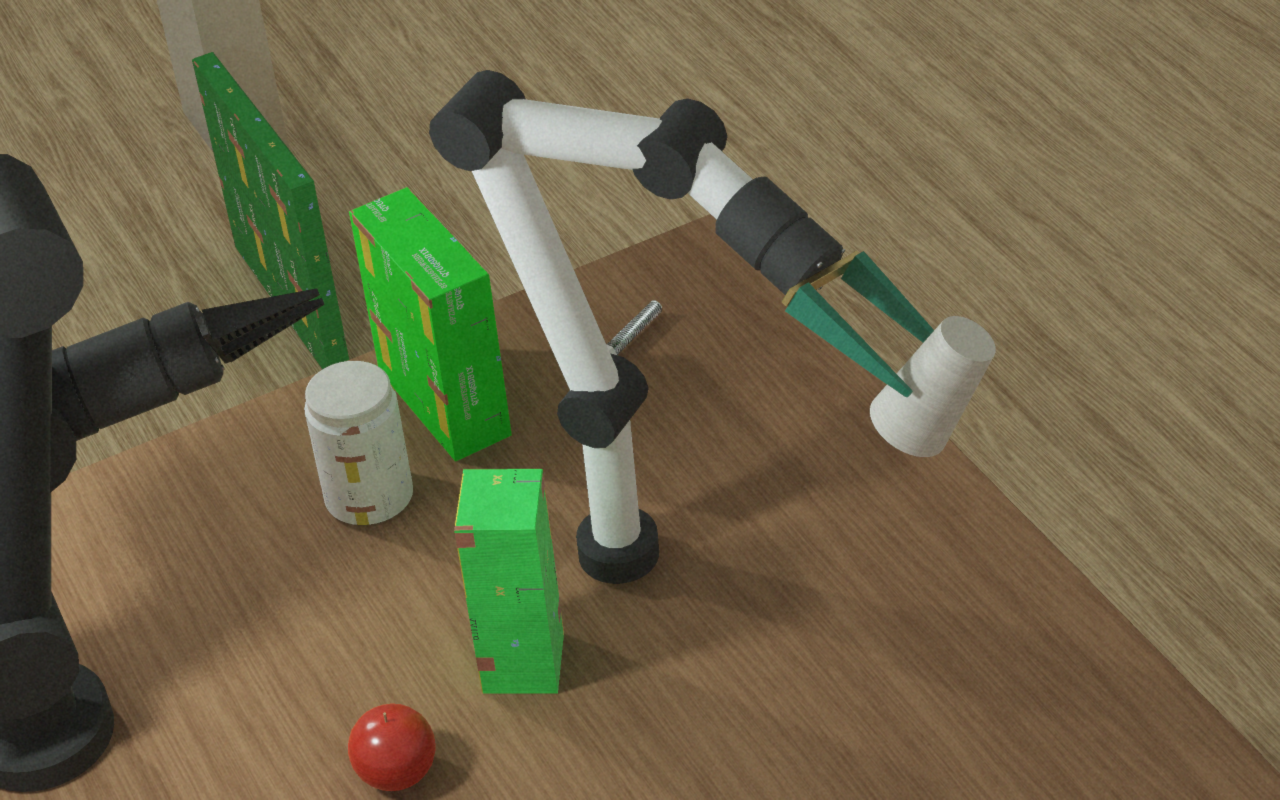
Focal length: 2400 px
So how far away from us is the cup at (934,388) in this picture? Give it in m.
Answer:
Approximately 1.87 meters.
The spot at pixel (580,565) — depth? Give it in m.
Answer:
Somewhere near 2.25 meters.
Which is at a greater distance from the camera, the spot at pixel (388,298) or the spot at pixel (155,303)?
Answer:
The spot at pixel (155,303) is the farther one.
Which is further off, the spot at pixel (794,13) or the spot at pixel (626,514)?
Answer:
Probably the spot at pixel (794,13).
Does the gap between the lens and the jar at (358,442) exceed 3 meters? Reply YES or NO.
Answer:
NO
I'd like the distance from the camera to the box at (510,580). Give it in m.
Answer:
The depth is 2.04 meters.
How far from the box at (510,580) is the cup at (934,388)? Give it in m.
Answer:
They're about 0.41 meters apart.
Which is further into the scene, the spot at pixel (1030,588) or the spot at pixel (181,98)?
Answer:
The more distant is the spot at pixel (181,98).
